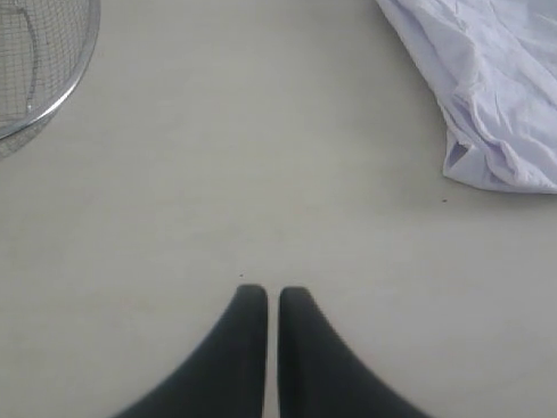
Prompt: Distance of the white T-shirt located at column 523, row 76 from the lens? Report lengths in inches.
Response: 19.5

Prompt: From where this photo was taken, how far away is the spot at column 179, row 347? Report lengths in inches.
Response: 12.6

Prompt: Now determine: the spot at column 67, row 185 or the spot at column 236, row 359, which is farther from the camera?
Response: spot at column 67, row 185

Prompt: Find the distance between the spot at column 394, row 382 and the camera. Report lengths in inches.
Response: 13.0

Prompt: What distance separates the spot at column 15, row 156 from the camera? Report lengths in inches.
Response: 15.1

